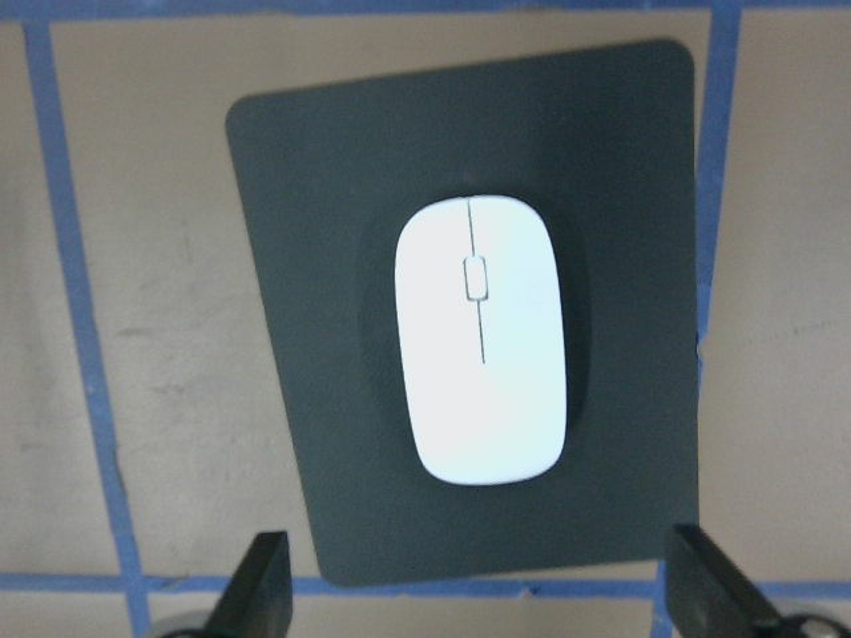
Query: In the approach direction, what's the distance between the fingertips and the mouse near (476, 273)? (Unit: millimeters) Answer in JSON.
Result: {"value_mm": 65}
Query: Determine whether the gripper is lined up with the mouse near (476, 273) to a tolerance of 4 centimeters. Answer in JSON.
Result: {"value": false}
